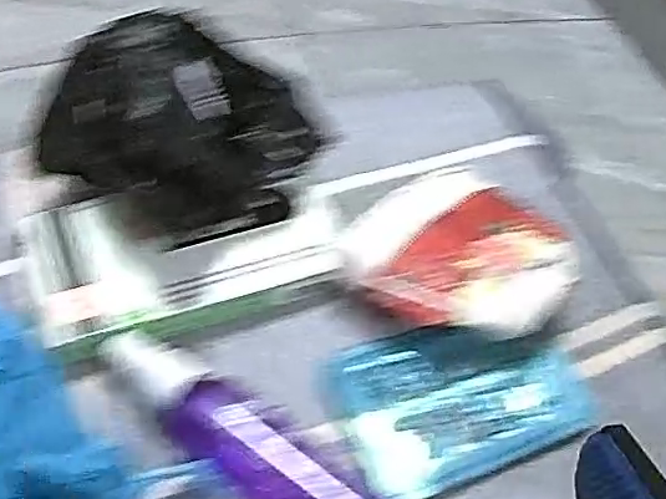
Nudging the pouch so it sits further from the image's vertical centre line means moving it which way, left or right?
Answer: Right
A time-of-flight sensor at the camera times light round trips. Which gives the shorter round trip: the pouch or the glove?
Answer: The glove
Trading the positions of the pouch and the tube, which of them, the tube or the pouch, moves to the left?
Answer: The pouch
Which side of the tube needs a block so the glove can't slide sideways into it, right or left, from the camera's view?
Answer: Left
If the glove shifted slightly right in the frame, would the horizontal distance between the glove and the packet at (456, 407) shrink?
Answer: Yes
